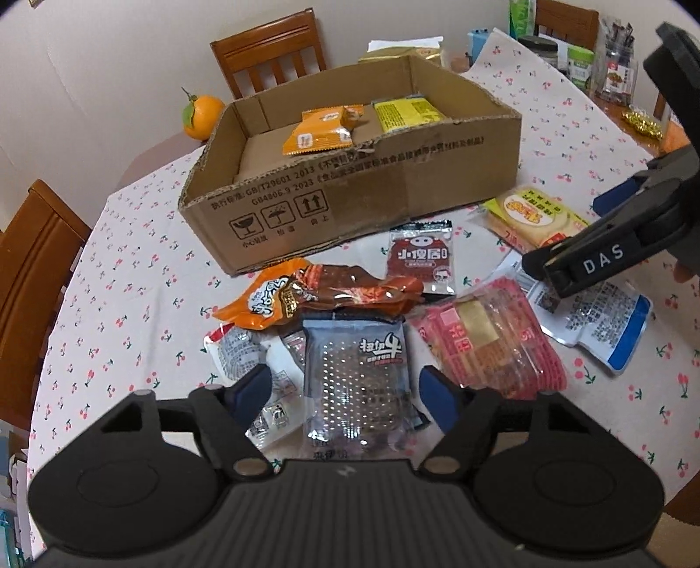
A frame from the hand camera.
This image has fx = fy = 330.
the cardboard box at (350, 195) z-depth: 21.5 centimeters
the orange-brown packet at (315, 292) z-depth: 18.7 centimeters
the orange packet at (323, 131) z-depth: 29.1 centimeters
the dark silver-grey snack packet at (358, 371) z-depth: 15.4 centimeters
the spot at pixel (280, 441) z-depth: 17.0 centimeters
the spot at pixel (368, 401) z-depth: 14.5 centimeters
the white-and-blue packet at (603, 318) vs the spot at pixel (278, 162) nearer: the white-and-blue packet at (603, 318)
